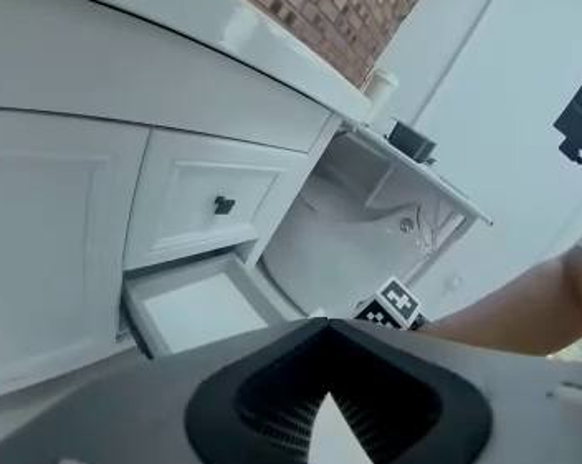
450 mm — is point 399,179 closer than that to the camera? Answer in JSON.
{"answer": false}

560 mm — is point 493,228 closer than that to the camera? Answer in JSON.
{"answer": false}

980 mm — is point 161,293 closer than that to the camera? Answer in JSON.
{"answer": true}

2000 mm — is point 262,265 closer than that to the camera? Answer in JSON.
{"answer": true}

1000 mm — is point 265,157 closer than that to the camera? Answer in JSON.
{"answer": true}

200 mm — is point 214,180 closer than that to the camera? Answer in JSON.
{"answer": false}

